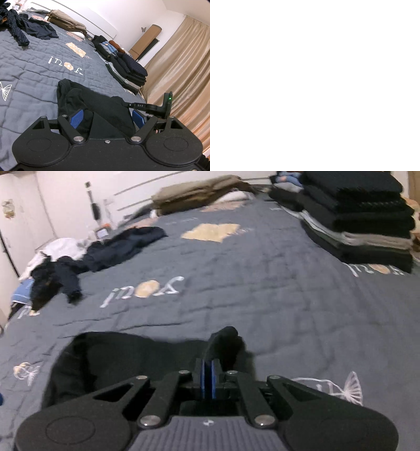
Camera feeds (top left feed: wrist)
<question>quick check: the grey quilt at 32,68 or the beige curtain at 183,63 closer to cam? Answer in JSON.</question>
<answer>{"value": "grey quilt"}</answer>
<question>At what distance from the camera does the loose dark clothes at 37,29 appear? (Unit: centimeters) Answer in JSON.</question>
<answer>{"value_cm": 45.5}</answer>
<question>In three-dimensional space, how far apart are the surface at 185,82 and the loose dark clothes at 37,29? (Unit: centimeters) Answer in JSON.</question>
<answer>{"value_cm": 183.8}</answer>
<question>Is the surface at 89,20 or is the surface at 78,9 the farther one from the camera? Answer in JSON.</question>
<answer>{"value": "surface at 89,20"}</answer>
